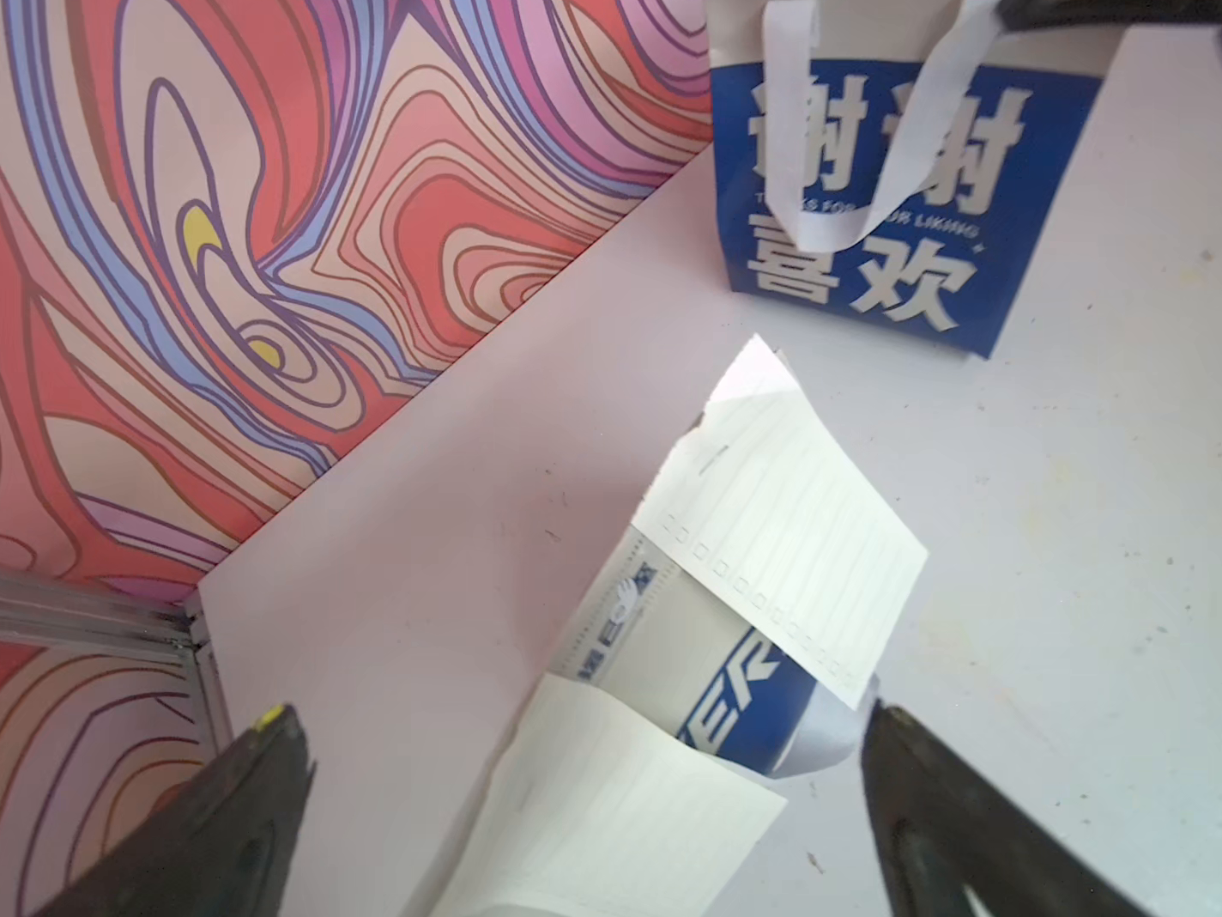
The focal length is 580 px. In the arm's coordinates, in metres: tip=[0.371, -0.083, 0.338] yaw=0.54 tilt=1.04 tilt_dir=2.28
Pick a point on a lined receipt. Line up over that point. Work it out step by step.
Lined receipt: at (761, 507)
Spot straight below the gripper: (687, 761)
Offset right in the picture ≈ 0.038 m
Offset up in the picture ≈ 0.071 m
Picture right, in the arm's axes = (cos(yaw), sin(yaw)) = (cos(0.54), sin(0.54)) = (0.858, 0.514)
Picture up, in the arm's axes = (-sin(yaw), cos(yaw)) = (-0.514, 0.858)
Move = offset right × picture right + offset up × picture up = 0.038 × (0.858, 0.514) + 0.071 × (-0.514, 0.858) = (-0.004, 0.080) m
Target = tip + move = (0.371, -0.083) + (-0.004, 0.080) = (0.367, -0.003) m
Distance to move = √((-0.004)² + 0.080²) = 0.080 m
Already lined up (within 0.02 m)? 0.080 ≥ 0.02, so no
